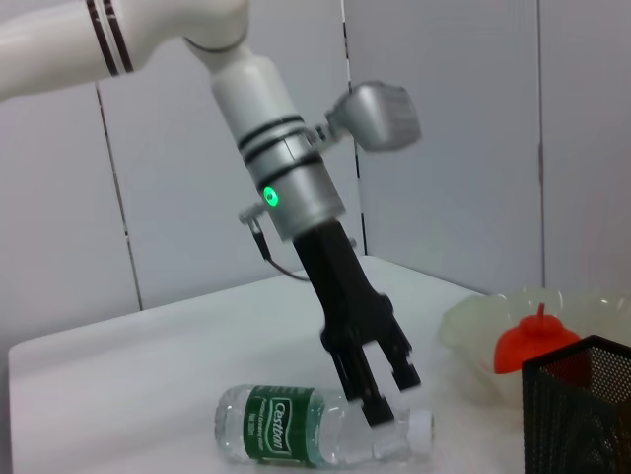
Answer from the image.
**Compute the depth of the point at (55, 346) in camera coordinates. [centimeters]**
about 82 centimeters

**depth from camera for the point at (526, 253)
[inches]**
about 29 inches

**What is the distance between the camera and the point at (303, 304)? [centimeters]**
about 87 centimeters

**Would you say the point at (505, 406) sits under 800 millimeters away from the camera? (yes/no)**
yes

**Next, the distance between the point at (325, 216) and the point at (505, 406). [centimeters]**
about 27 centimeters

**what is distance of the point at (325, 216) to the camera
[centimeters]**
about 43 centimeters

